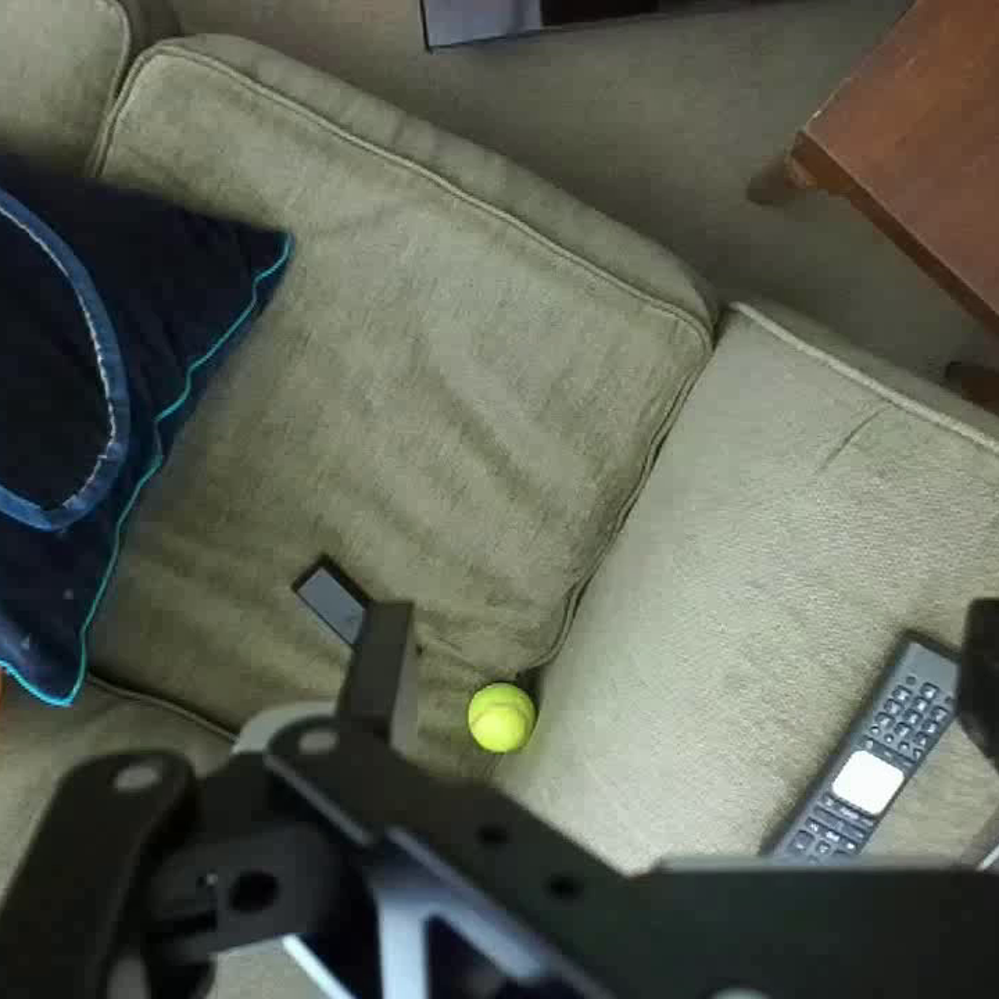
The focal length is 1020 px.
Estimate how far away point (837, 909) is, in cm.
9.1
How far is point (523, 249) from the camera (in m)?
0.576
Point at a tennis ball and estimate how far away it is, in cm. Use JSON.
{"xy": [501, 716], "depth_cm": 61.0}
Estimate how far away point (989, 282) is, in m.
0.466
